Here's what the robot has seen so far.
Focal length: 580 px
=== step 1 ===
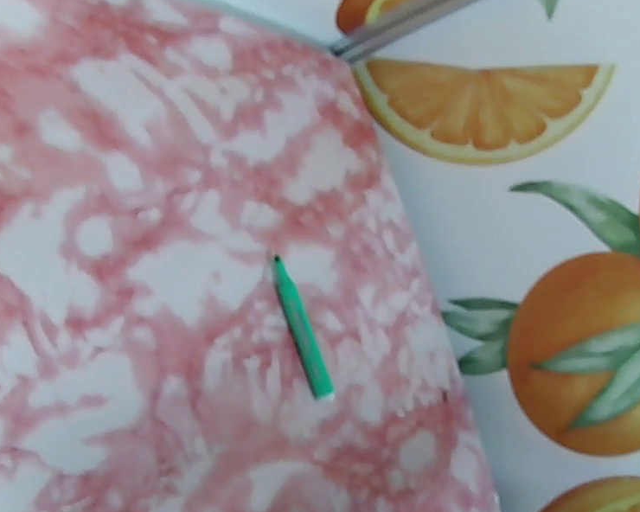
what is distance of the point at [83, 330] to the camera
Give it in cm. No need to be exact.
It's about 31 cm away.
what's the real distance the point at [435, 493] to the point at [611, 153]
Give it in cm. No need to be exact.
Best guess: 45 cm.
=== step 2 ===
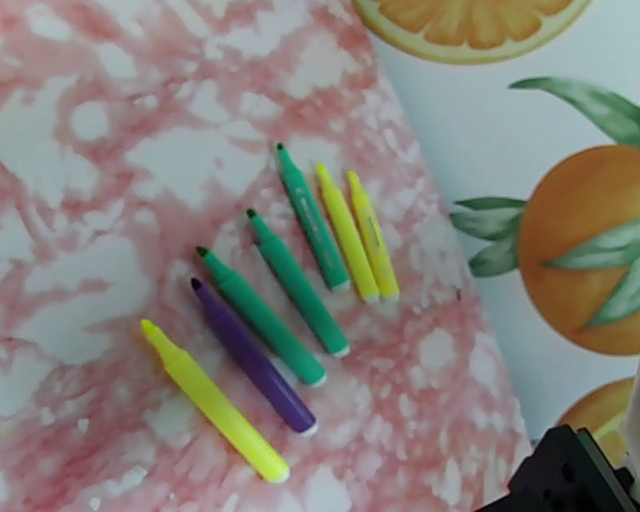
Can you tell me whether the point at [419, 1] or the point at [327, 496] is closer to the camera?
The point at [327, 496] is the nearer one.
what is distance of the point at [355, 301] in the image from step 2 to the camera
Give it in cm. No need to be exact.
About 47 cm.
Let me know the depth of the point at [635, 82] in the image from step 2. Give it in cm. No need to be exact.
I'd estimate 60 cm.
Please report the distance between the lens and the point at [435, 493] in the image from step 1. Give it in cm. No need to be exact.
The point at [435, 493] in the image from step 1 sits about 57 cm away.
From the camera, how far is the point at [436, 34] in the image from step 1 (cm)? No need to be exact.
Close to 74 cm.
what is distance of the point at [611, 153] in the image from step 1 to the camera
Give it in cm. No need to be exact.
The point at [611, 153] in the image from step 1 sits about 64 cm away.
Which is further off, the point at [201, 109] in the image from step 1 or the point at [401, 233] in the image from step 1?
The point at [401, 233] in the image from step 1, it's more distant.
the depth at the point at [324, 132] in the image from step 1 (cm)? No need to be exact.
Maybe 63 cm.
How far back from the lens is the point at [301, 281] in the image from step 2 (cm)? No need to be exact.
Somewhere near 40 cm.
